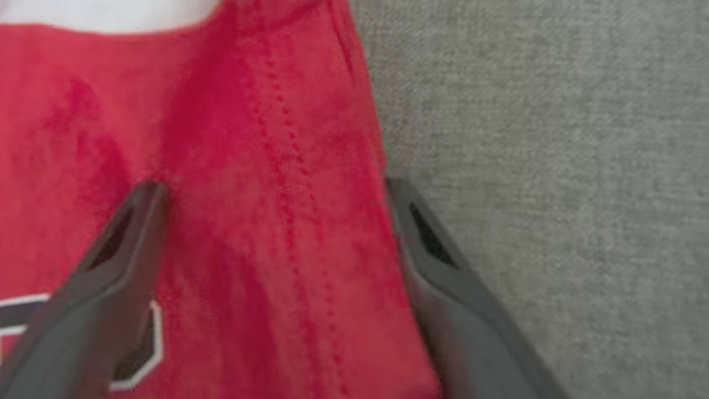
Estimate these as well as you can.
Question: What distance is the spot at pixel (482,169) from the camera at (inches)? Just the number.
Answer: 3.7

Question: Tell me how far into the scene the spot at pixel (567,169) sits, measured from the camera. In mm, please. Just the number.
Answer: 93

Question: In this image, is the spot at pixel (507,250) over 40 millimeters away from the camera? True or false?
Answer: True

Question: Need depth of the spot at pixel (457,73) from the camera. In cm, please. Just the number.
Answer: 9.7

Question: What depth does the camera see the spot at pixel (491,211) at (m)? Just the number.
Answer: 0.093

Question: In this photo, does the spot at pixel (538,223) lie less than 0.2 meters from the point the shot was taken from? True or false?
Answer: True

